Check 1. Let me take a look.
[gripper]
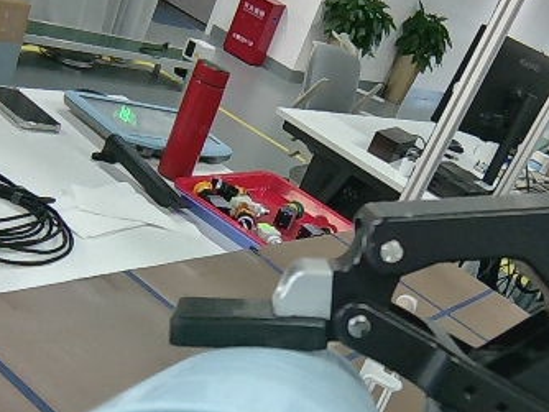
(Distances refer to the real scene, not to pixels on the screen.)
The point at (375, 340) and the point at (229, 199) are 121.3cm apart.
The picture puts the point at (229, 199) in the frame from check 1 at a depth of 138.3cm.
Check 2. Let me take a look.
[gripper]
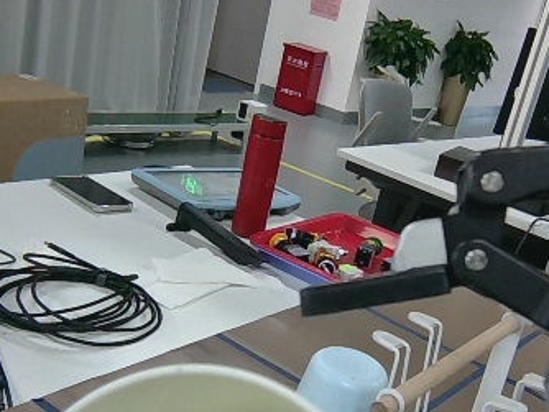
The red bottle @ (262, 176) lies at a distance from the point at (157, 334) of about 45.6cm.
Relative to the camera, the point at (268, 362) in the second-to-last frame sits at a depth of 16.4cm.
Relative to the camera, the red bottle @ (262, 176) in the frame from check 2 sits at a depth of 138.3cm.
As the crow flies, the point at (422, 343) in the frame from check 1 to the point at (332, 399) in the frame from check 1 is 3.2cm.
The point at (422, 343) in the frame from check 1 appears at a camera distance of 17.4cm.
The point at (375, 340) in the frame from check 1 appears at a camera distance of 17.5cm.
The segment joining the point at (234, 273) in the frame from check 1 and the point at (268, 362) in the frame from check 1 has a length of 85.0cm.
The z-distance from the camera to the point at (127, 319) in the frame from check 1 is 81.3cm.
